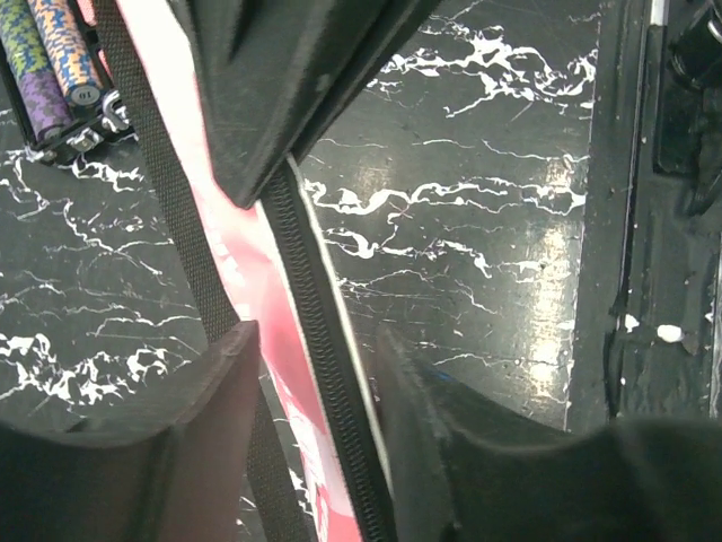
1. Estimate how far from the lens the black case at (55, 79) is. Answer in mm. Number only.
476
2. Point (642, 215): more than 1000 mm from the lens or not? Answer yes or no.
No
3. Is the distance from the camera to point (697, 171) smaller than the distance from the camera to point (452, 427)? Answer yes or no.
No
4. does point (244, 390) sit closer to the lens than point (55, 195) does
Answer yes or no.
Yes
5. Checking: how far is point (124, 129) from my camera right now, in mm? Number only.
493
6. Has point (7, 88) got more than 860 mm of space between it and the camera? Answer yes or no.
No
